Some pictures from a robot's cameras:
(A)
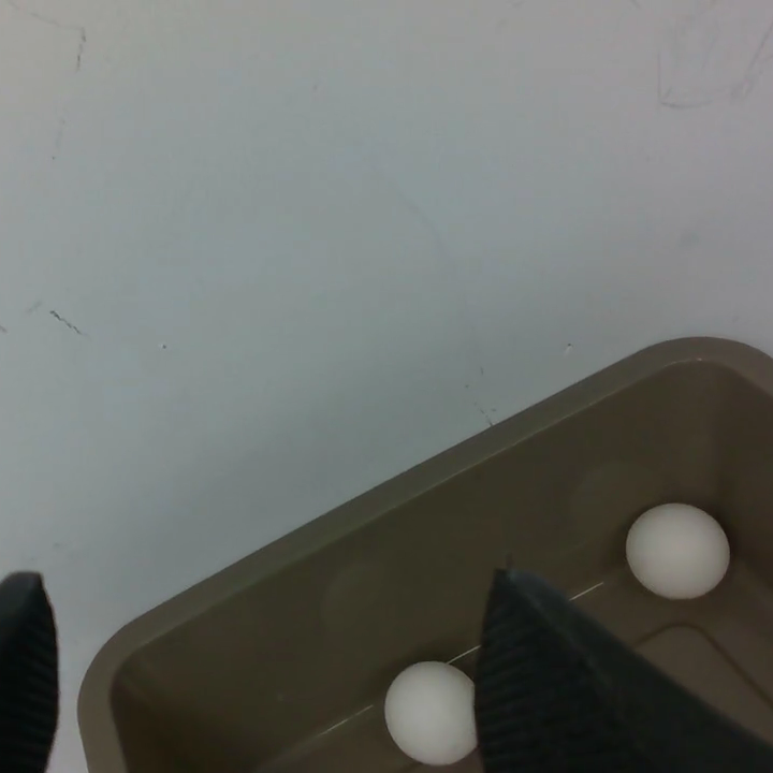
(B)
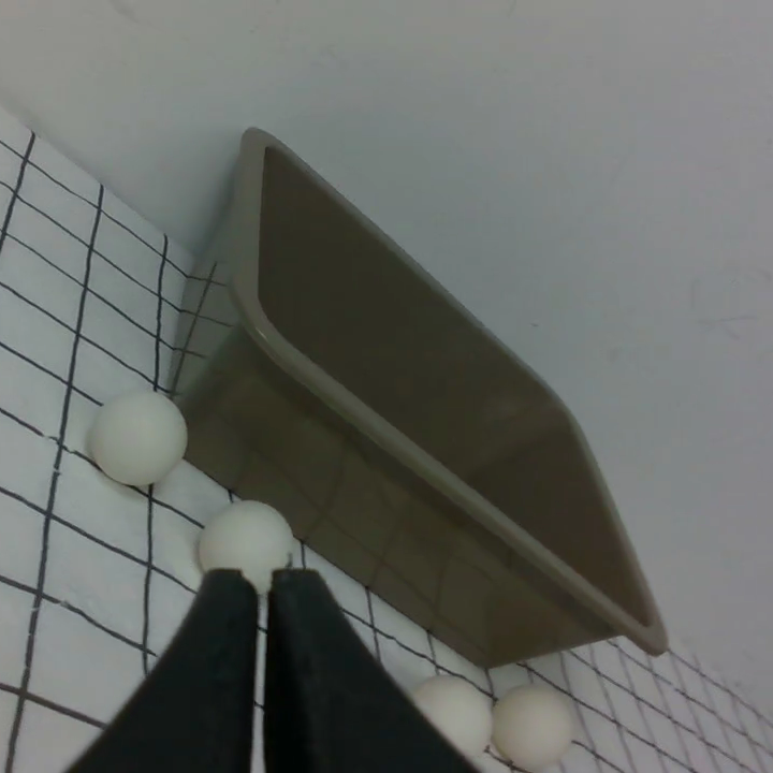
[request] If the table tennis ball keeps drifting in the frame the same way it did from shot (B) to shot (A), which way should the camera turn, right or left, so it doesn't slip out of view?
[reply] Right.
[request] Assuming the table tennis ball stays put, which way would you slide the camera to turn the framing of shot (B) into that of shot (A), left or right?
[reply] Left.
